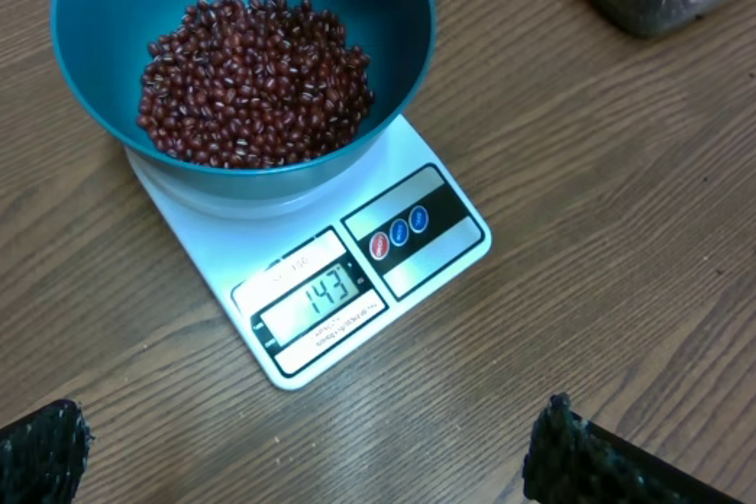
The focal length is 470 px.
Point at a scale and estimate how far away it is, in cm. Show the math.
Location: (319, 261)
Endpoints: (203, 277), (418, 136)
Size in pixels = √((418 - 203)² + (277 - 136)²) = 257 px
True size ≈ 15.0 cm
Depth = focal length × true size / size in pixels = 470 × 15.0 / 257 = 27.4 cm
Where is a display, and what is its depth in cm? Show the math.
Location: (319, 297)
Endpoints: (271, 330), (349, 276)
Size in pixels = √((349 - 271)² + (330 - 276)²) = 95 px
True size ≈ 5.1 cm
Depth = focal length × true size / size in pixels = 470 × 5.1 / 95 = 25.2 cm
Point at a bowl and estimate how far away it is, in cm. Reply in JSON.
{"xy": [103, 29], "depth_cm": 22.6}
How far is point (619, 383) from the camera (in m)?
0.267
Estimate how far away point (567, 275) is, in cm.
28.5
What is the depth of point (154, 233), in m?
0.278
